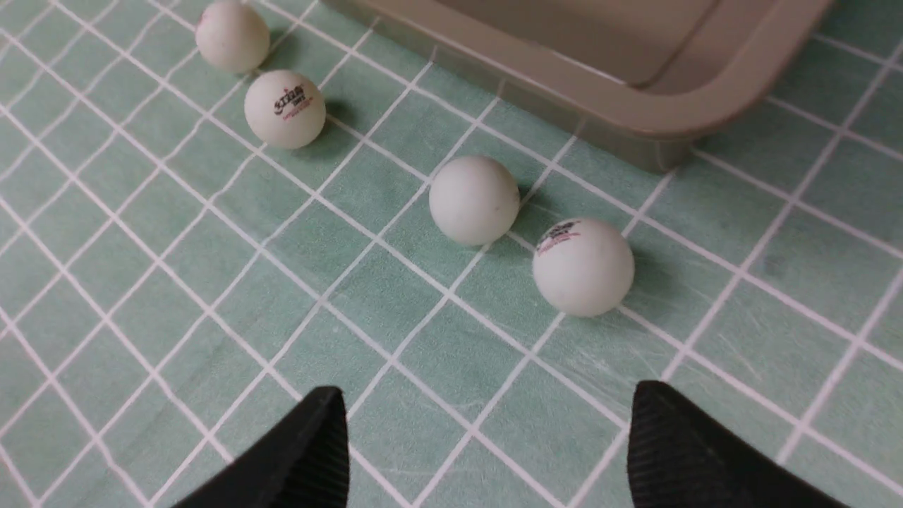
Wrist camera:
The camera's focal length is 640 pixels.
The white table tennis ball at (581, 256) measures 3.9 centimetres across.
